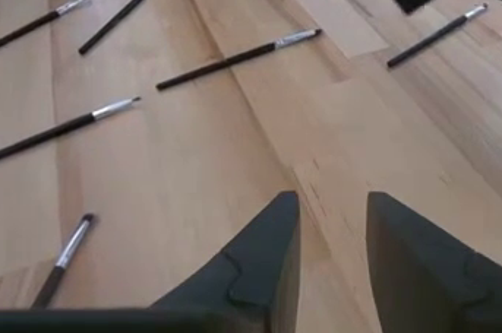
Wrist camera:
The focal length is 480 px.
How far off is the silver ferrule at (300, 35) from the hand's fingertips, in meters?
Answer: Approx. 0.328 metres
